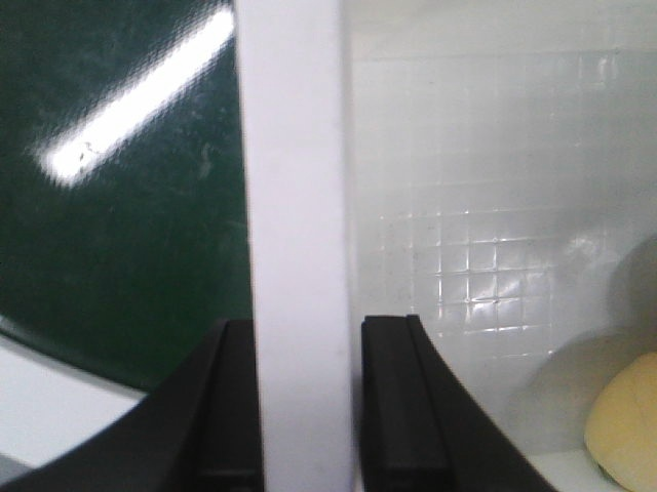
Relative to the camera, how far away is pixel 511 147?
311 mm

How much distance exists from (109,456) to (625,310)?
34.2cm

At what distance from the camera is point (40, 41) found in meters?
0.370

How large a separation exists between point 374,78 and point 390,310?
0.465ft

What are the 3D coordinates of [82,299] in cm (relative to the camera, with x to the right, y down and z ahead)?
(-16.9, 5.5, 37.0)

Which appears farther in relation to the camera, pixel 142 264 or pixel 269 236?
pixel 142 264

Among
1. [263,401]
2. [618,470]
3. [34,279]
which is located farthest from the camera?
[34,279]

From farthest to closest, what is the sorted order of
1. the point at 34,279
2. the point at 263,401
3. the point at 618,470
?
the point at 34,279, the point at 618,470, the point at 263,401

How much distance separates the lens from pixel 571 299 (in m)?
0.324

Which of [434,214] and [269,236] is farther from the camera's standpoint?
[434,214]

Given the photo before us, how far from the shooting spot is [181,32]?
0.371 m

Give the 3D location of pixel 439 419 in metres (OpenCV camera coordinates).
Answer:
(0.019, 0.031, 0.080)

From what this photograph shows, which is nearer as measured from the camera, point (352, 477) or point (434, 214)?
point (352, 477)

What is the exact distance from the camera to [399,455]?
0.073 meters

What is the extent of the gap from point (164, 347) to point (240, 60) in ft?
1.066

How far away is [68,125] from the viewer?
1.228 feet

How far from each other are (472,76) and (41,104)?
0.303m

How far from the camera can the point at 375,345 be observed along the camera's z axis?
0.100 m

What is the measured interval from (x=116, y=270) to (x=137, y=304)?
2.9 cm

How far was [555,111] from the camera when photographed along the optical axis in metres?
0.311

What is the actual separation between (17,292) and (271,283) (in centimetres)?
35.0

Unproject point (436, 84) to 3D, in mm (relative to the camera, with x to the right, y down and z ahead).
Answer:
(72, -83, 304)

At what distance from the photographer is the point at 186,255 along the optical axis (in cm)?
37.1
